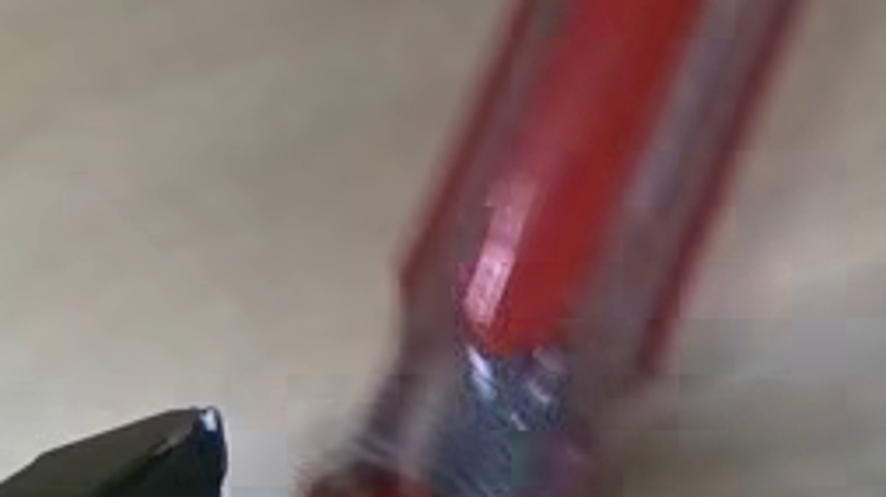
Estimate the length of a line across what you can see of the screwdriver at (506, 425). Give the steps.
Physical span ~ 2.0 cm
Opposite edges: (387, 374), (605, 468)
Span in pixels = sqrt((605 - 387)**2 + (468 - 374)**2) = 237 px
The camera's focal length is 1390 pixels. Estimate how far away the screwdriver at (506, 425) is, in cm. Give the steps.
Distance = focal length * physical span / span in pixels = 1390 * 2.0 / 237 = 11.7 cm
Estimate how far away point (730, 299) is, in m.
0.12
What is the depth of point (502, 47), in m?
0.12
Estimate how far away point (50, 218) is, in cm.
12.8
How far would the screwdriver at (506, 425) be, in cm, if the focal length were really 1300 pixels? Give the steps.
Distance = focal length * physical span / span in pixels = 1300 * 2.0 / 237 = 11.0 cm
